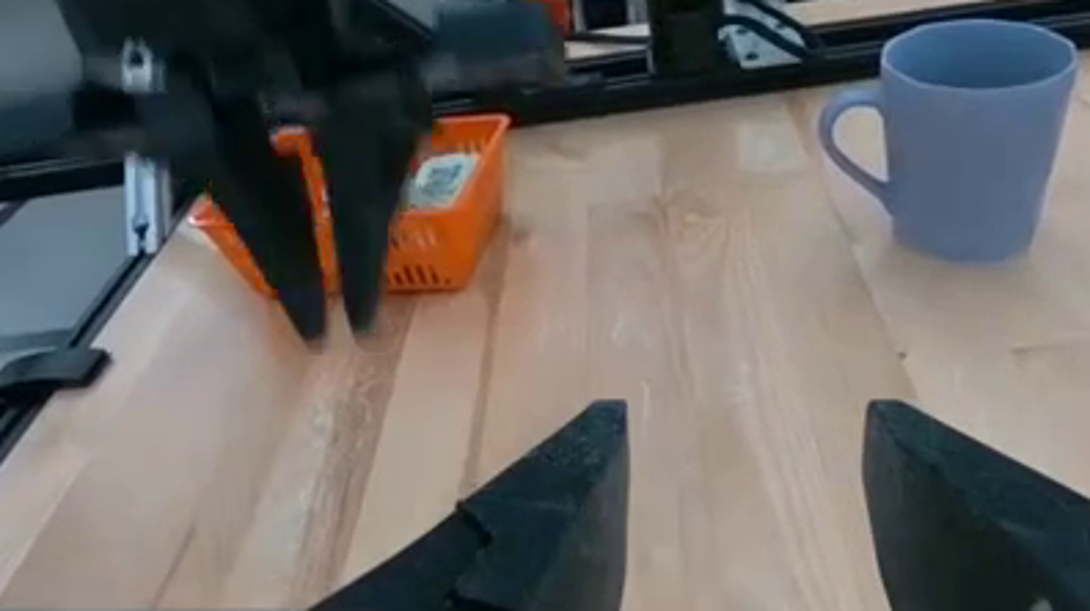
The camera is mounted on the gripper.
**Question:** What gripper opening do I need for the blue cup at [967, 218], in cm? Number only.
**Answer:** 10.8

**Question:** Determine the distance from the blue cup at [967, 218] to the orange bin at [436, 235]. In cm, please. Number only.
**Answer:** 26.5

